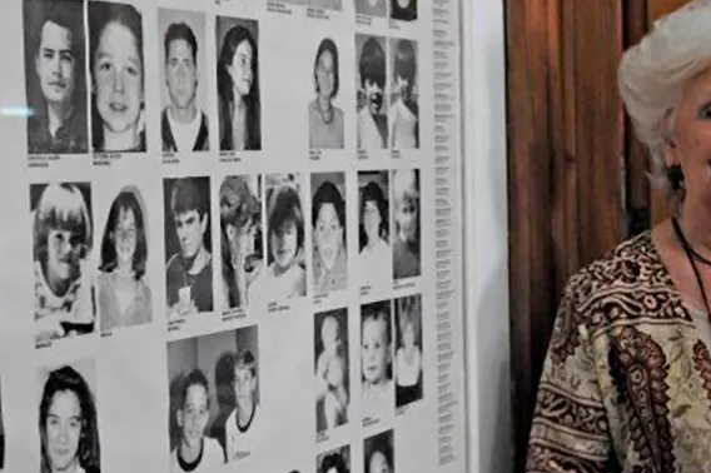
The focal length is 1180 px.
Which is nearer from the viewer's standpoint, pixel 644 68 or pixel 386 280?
pixel 386 280

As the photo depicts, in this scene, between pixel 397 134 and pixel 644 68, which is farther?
pixel 644 68

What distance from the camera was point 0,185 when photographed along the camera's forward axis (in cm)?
77

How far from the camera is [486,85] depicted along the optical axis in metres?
1.44

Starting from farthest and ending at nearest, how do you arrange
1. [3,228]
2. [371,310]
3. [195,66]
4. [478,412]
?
[478,412] > [371,310] > [195,66] > [3,228]

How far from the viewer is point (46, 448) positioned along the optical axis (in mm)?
811

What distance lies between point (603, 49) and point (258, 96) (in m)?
0.74

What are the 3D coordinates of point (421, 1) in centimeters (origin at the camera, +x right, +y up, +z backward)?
(7, 25, -124)

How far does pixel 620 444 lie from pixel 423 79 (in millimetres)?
481

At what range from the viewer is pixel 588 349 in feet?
4.43

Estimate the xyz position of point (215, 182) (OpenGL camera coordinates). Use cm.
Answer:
(-11, 4, -95)

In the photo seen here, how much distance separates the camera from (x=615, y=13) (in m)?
1.59

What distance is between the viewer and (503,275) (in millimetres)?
1492

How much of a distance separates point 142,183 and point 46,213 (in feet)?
0.29

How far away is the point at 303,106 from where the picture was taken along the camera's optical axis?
1054 millimetres

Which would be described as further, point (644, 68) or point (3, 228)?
point (644, 68)

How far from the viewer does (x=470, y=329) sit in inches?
52.6

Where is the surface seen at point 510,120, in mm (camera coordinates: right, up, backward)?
(196, 147, -1487)

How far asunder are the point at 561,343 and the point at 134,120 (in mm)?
676

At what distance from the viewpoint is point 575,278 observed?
1.40 meters

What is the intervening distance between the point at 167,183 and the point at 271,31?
0.60 ft

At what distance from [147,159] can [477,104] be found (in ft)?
1.92

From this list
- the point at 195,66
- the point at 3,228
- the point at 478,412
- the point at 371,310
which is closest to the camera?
the point at 3,228
